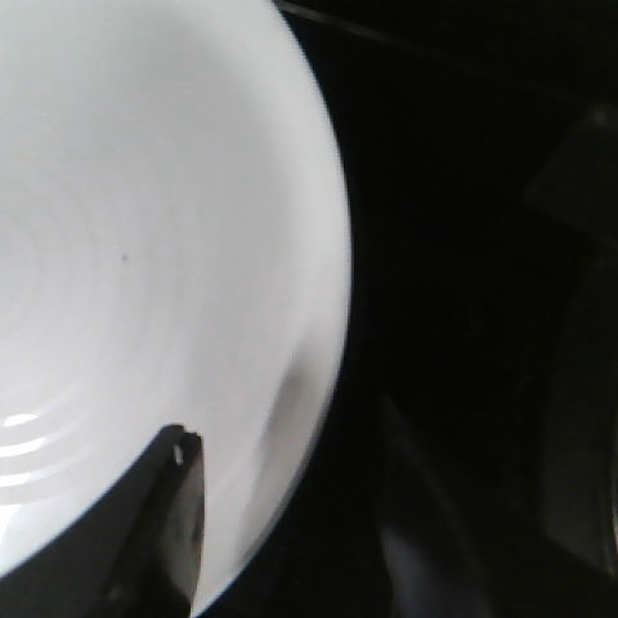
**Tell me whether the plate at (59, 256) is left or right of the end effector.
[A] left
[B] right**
A

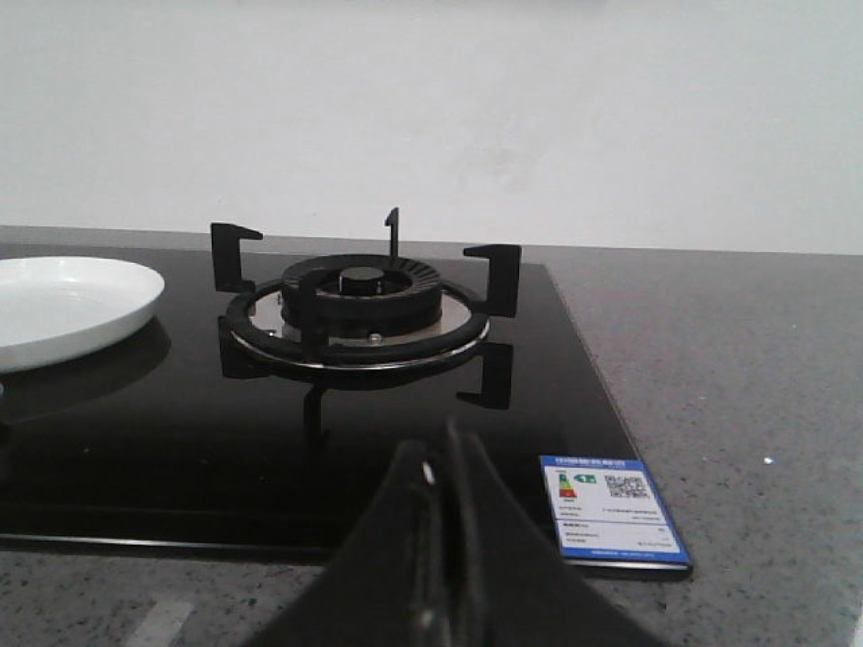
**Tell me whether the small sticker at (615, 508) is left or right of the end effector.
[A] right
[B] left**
A

